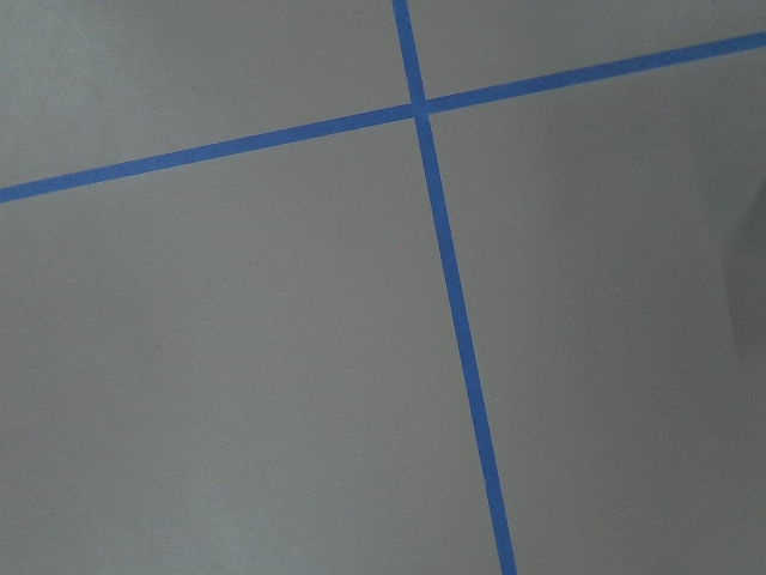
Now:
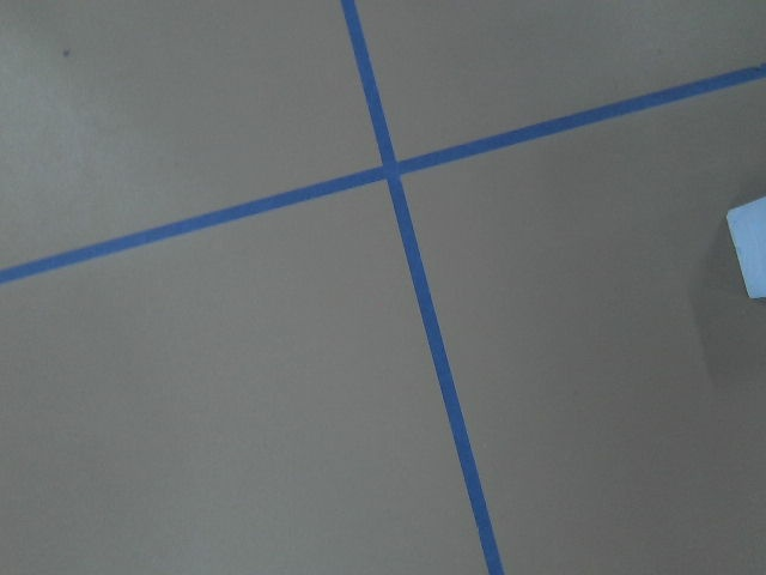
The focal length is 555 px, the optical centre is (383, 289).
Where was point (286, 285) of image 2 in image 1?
[302, 223]
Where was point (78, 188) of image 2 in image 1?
[86, 107]
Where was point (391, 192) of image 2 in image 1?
[419, 132]
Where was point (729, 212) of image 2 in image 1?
out of view
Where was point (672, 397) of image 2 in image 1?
[694, 363]
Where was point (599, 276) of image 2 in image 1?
[630, 233]
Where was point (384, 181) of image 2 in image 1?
[412, 120]
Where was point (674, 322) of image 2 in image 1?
[704, 287]
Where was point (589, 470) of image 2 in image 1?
[603, 432]
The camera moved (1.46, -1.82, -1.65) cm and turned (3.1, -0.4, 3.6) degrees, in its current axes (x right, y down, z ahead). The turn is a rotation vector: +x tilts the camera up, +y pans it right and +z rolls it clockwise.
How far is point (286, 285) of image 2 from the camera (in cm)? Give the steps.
Match in image 1: (302, 223)
Lens distortion: small
With the camera's turn undone = (302, 223) rotated by (-3.1, 0.4, -3.6) degrees = (303, 258)
Shift in y = 258 - 285 = -27 px
Pixels from centre = 258 - 289 = -31 px
Depth = (focal length * move down - pixels from centre * move ahead) / shift = (555 * (-1.82) - (-31) * (-1.65)) / (-27) = (-1010.1 - 51.15) / (-27) = -1061.25 / (-27) = 39.3 cm
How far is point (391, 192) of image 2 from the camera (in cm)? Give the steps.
Match in image 1: (419, 132)
Lens distortion: small
With the camera's turn undone = (419, 132) rotated by (-3.1, 0.4, -3.6) degrees = (414, 162)
Shift in y = 162 - 192 = -30 px
Pixels from centre = 162 - 289 = -127 px
Depth = (focal length * move down - pixels from centre * move ahead) / shift = (555 * (-1.82) - (-127) * (-1.65)) / (-30) = (-1010.1 - 209.55) / (-30) = -1219.65 / (-30) = 40.7 cm
